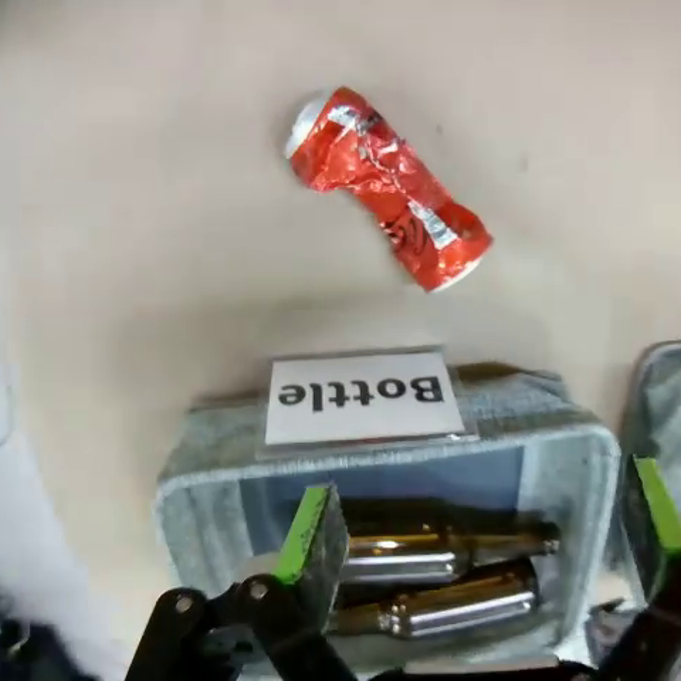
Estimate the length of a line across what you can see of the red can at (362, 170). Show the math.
Actual span ≈ 12.9 cm
Endpoints: (303, 108), (463, 276)
Apparent span = √((463 − 303)² + (276 − 108)²) = 232 px
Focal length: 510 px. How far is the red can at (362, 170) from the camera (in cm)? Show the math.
Distance from the camera = focal length × actual span / apparent span = 510 × 12.9 / 232 = 28.4 cm
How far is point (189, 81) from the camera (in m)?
0.28
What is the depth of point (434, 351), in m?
0.35
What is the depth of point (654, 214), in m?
0.34
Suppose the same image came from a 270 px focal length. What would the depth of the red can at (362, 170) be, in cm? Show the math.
Distance from the camera = focal length × actual span / apparent span = 270 × 12.9 / 232 = 15.0 cm
